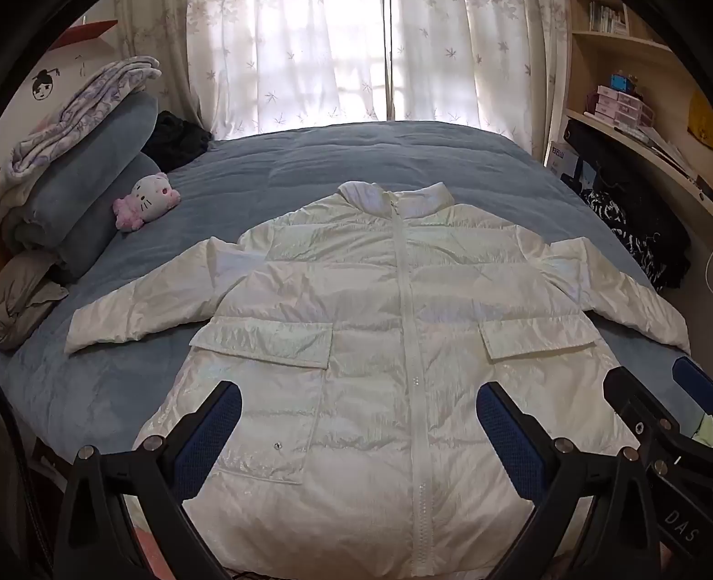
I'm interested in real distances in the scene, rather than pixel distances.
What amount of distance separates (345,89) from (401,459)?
1.450m

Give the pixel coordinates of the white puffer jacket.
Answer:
(367, 315)

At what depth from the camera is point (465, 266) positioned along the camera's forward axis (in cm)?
41.0

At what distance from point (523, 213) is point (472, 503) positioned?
0.625 metres

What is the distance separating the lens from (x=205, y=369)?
0.281 metres

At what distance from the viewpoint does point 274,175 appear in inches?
30.01

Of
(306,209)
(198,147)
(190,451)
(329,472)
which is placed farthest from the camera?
(198,147)

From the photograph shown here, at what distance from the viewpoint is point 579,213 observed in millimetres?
588

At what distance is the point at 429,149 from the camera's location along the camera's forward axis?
86.0cm

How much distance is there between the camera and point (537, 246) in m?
0.447

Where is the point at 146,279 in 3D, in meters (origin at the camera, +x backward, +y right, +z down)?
(-0.423, -0.393, -0.027)

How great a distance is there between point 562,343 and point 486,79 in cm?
133.6

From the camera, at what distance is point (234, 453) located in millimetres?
206

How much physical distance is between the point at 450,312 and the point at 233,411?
0.986 feet

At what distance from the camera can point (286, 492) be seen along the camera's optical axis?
17.8 cm

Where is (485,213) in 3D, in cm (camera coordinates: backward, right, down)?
(-51.0, 25.8, -15.7)

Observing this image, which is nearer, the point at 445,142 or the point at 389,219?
the point at 389,219

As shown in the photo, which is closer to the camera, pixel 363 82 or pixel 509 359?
pixel 509 359

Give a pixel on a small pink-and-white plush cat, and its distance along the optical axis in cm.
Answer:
[148, 201], 63.2 cm

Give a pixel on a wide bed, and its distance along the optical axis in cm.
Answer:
(403, 156), 80.3 cm
